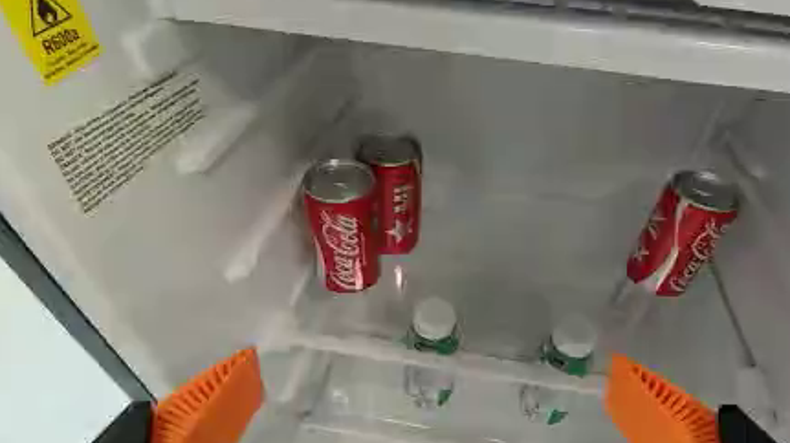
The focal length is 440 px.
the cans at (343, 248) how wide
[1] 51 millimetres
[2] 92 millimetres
1
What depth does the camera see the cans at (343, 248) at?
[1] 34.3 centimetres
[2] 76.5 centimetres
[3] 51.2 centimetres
1
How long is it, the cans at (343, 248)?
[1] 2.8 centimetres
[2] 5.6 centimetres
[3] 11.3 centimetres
3
